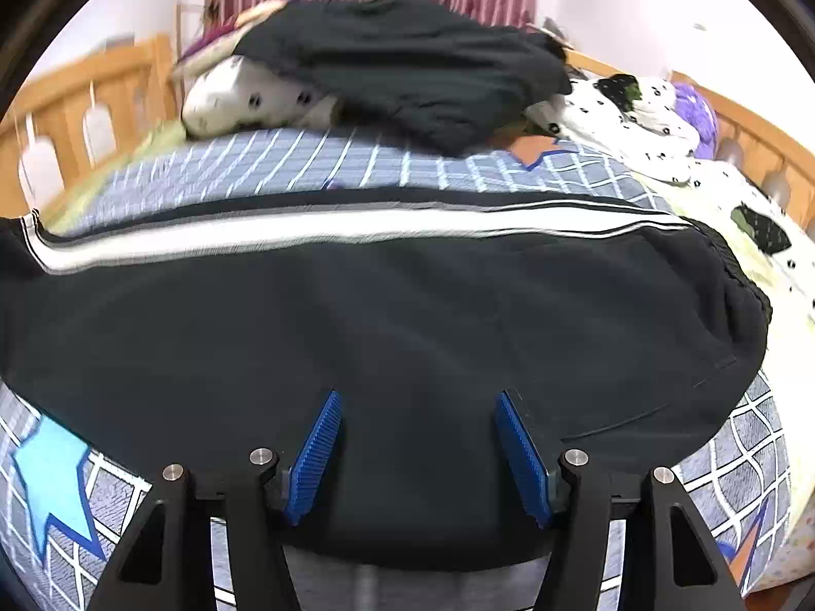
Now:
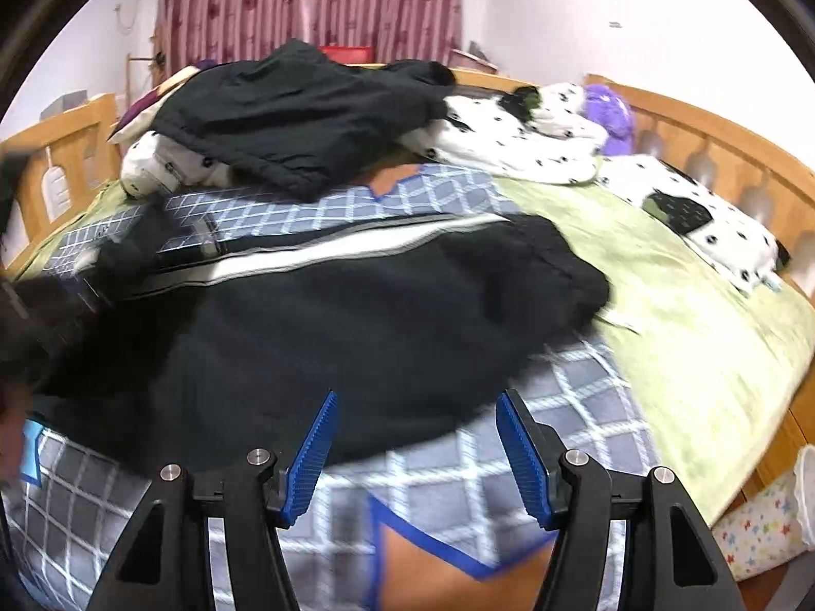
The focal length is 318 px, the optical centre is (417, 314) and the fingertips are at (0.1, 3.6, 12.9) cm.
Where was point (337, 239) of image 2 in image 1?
[535, 209]
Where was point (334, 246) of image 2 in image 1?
[533, 217]
